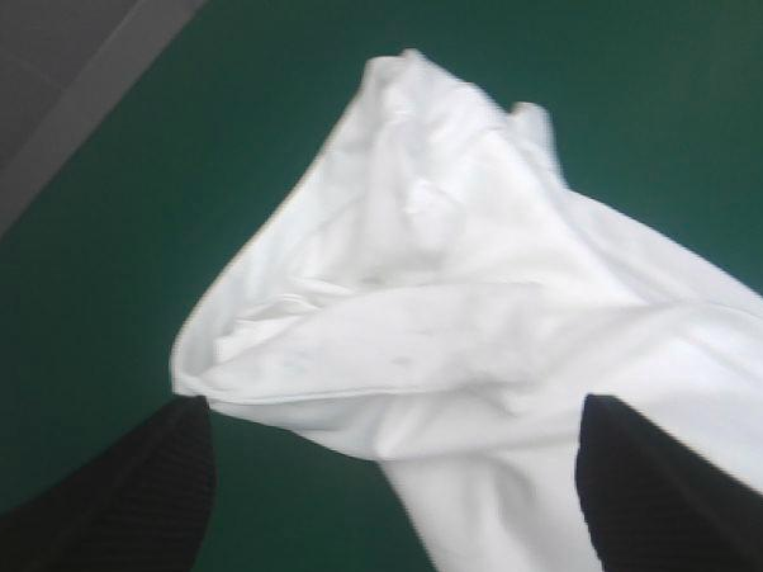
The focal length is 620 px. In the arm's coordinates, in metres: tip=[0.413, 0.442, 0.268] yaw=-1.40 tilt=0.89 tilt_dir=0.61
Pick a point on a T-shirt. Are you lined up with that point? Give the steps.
T-shirt: at (461, 343)
Spot straight below the gripper: (569, 502)
Gap right in the image ≈ -0.037 m
Gap up in the image ≈ 0.067 m
Image right, in the arm's axes = (cos(yaw), sin(yaw)) = (cos(-1.40), sin(-1.40)) = (0.170, -0.985)
Image up, in the arm's axes = (-sin(yaw), cos(yaw)) = (0.985, 0.170)
Move = gap right × image right + gap up × image up = -0.037 × (0.170, -0.985) + 0.067 × (0.985, 0.170) = (0.060, 0.048) m
Goal = tip + move = (0.413, 0.442) + (0.060, 0.048) = (0.473, 0.490) m
Length of the move = √(0.060² + 0.048²) = 0.077 m
Lined up (within 0.02 m)? 0.077 ≥ 0.02, so no
